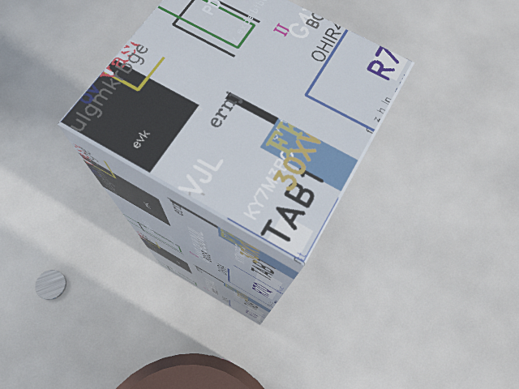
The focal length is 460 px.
the box @ x=234, y=137 depth from viewpoint (cm) = 11.9
distance from camera to point x=92, y=175 (cm) = 31.1
distance from the box @ x=234, y=137 to the coin @ x=50, y=284 (cm) = 21.6
which farther point x=116, y=38 vs the coin @ x=50, y=284 = point x=116, y=38
distance between point x=447, y=362 and point x=92, y=175 (cm) = 25.8
3D dist point x=252, y=60 to point x=116, y=38 (cm) = 26.0
point x=252, y=60 camera distance (cm) = 12.8
which nearer point x=447, y=362 vs point x=195, y=41 = point x=195, y=41
